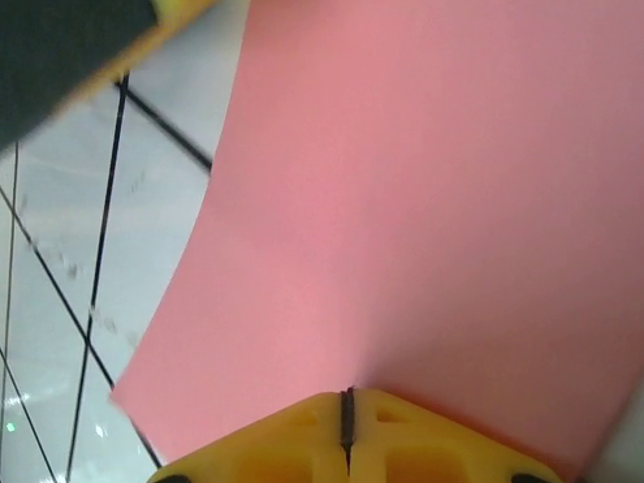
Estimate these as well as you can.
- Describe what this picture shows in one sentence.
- A large, plain pink sheet that looks like paper fills much of the view, with a pale, shiny tiled surface to its left.
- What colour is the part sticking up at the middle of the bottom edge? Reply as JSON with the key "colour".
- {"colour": "yellow"}
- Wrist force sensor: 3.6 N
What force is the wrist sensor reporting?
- The wrist sensor is reporting 3.6 N.
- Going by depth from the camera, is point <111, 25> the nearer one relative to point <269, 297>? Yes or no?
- Yes.
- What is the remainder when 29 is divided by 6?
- The remainder is 5.
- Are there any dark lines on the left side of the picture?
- Yes, there are several.
